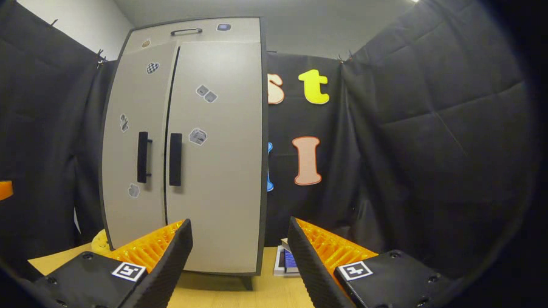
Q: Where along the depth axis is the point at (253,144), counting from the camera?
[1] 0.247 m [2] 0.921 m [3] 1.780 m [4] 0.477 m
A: 4
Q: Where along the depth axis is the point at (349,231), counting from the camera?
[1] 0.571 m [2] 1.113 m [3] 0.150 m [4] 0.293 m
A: 2
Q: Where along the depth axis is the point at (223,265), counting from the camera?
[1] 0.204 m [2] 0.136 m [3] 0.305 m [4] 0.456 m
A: 4
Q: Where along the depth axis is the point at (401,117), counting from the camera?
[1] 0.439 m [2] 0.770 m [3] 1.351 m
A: 2
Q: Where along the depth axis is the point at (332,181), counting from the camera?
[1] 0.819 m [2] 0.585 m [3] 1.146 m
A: 3
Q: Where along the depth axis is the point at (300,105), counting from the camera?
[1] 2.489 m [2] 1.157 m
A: 2
